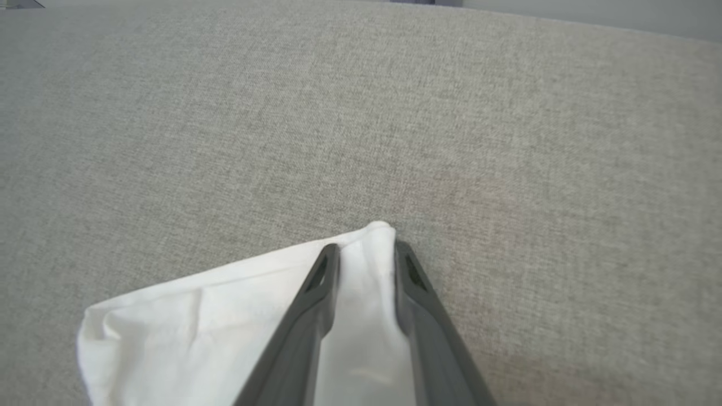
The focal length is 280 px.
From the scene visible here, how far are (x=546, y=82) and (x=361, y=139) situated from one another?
0.09 meters

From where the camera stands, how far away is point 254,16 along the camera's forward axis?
0.17 m

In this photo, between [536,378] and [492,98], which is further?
[492,98]

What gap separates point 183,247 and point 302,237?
0.06 metres

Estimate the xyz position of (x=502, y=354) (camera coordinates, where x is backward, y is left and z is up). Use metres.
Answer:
(-0.094, -0.050, -0.053)

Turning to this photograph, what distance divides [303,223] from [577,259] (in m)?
0.11

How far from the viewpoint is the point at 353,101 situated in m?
0.14

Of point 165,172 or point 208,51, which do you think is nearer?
point 165,172

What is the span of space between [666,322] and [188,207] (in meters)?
0.20

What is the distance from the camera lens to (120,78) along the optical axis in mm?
169

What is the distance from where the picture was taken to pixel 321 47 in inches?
6.08

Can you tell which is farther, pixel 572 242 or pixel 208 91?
pixel 208 91

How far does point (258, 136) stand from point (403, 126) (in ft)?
0.23

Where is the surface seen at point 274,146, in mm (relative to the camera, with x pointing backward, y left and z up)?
(-134, 41, 27)

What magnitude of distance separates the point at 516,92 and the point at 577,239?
7.2cm

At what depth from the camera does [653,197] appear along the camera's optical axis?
10.5 centimetres

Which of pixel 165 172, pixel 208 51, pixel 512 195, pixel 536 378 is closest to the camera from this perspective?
pixel 536 378

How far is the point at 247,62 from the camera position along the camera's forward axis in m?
0.16

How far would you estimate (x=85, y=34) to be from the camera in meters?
0.20

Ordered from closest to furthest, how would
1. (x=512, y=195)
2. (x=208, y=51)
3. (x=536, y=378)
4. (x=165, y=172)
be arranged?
(x=536, y=378), (x=512, y=195), (x=165, y=172), (x=208, y=51)

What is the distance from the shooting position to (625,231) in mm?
102

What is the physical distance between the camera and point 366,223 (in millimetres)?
115

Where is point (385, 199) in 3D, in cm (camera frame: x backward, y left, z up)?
(-11.8, -1.1, 0.1)
